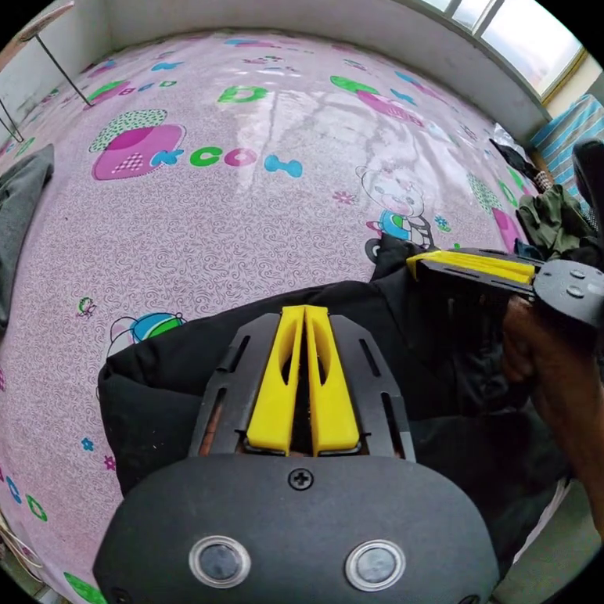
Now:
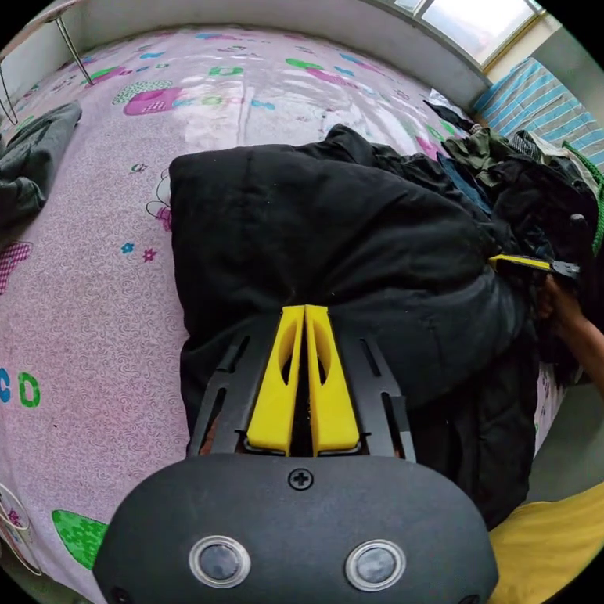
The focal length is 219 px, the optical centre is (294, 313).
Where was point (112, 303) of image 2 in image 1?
[90, 494]
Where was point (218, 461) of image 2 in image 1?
on the gripper
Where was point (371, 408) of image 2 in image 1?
on the gripper
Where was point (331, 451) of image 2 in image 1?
on the gripper
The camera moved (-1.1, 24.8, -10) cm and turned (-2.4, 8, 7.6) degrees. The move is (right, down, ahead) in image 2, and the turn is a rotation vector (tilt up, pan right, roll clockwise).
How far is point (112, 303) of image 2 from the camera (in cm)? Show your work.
In image 1: (90, 494)
Lens distortion: too large to triangulate
Estimated depth ≈ 20.4 cm
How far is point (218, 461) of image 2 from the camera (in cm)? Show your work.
In image 1: it moves with the camera, so can't triangulate
Estimated depth ≈ 4.9 cm
